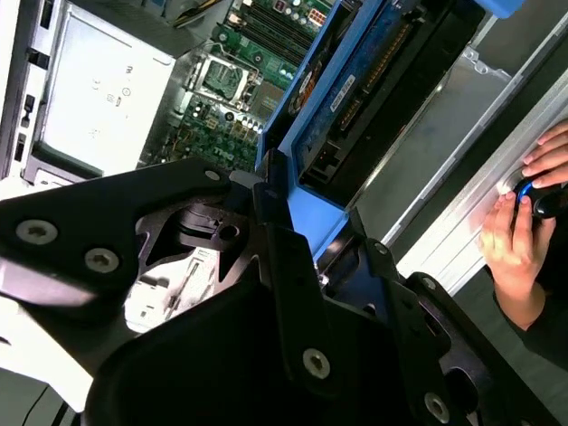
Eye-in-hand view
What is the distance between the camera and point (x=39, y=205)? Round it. 3 inches, roughly.
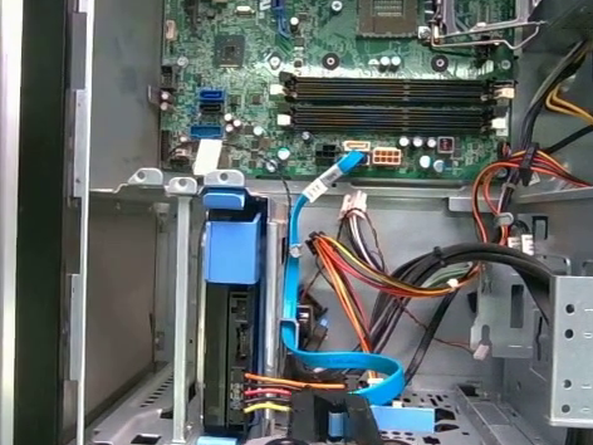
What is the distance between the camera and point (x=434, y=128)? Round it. 13 inches, roughly.
